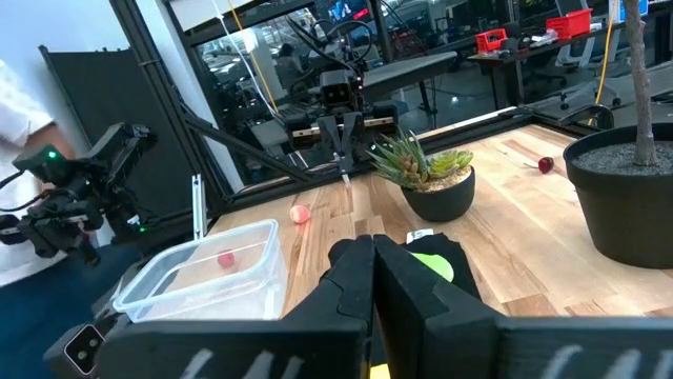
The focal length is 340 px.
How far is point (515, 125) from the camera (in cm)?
73.2
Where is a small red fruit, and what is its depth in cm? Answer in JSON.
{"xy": [545, 163], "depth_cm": 50.9}
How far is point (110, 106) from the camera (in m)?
2.739
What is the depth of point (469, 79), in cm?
340.0
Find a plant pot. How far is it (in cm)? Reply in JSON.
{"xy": [440, 205], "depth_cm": 45.2}
